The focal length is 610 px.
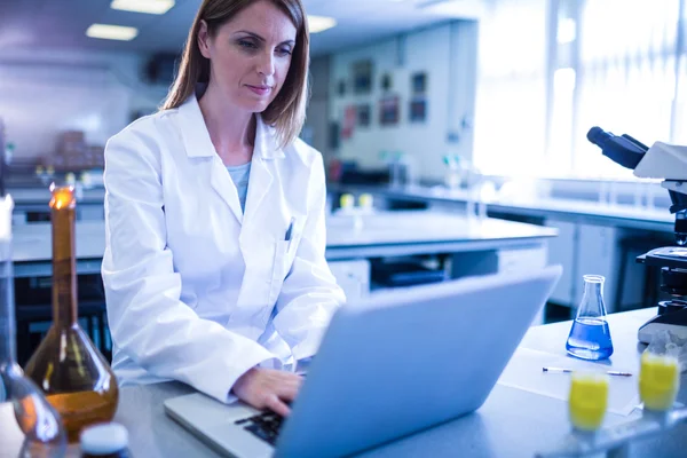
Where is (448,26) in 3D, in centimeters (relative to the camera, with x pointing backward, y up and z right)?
(-676, 223, 116)

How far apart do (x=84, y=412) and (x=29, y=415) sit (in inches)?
3.5

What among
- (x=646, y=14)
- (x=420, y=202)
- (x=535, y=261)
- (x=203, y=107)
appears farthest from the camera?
(x=420, y=202)

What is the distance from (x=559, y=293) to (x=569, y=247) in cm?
39

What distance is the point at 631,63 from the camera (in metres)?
4.94

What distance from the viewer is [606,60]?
5152 mm

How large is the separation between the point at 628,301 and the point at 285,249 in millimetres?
3868

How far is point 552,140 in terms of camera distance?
5777mm

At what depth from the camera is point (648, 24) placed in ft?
15.7

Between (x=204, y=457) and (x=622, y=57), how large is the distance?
5.18m

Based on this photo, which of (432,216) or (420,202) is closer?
(432,216)

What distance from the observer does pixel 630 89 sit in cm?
497

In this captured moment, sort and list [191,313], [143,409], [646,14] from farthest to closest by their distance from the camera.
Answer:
[646,14] > [191,313] > [143,409]

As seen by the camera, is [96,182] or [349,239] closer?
[349,239]

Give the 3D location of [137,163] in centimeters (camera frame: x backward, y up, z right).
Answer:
(-127, 14, -43)

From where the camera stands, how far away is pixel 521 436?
0.89m

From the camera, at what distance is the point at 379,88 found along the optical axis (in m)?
7.98

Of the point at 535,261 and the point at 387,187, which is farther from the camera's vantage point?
the point at 387,187

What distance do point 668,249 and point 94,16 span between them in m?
6.45

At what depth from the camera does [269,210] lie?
57.1 inches

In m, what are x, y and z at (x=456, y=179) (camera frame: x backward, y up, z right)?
(-6.57, 0.53, 1.21)

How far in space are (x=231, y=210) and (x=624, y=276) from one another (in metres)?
3.85

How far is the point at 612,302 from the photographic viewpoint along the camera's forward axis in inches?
178
